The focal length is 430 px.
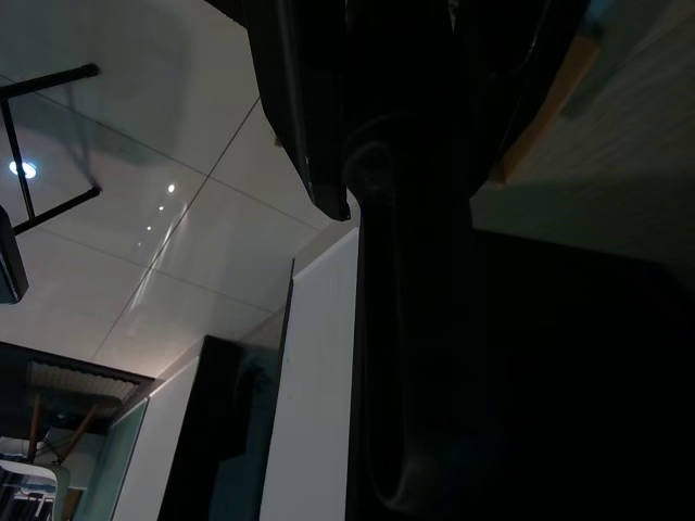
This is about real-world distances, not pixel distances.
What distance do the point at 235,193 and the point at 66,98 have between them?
42.0 centimetres

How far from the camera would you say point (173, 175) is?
1.11 metres

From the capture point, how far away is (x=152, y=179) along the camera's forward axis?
1.13 metres

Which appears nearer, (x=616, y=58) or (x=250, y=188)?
(x=616, y=58)

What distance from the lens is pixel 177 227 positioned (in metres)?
1.29

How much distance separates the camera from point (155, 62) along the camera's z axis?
86.5 cm

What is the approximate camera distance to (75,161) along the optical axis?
1081 millimetres

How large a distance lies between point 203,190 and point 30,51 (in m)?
0.45

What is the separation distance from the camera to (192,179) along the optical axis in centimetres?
112.3

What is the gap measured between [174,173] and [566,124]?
37.20 inches

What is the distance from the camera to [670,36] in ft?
2.61

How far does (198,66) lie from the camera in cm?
86.9

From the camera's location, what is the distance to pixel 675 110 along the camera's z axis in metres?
0.91

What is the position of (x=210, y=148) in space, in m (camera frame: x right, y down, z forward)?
(-0.333, -0.289, 1.036)

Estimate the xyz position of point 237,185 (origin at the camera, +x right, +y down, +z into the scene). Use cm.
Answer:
(-29.1, -21.8, 113.2)

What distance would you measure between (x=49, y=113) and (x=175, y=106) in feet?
0.96

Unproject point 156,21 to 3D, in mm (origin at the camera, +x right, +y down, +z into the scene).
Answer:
(-361, -467, 809)

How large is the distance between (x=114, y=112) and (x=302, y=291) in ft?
2.11

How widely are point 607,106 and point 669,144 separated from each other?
0.20 m

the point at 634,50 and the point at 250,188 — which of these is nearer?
the point at 634,50
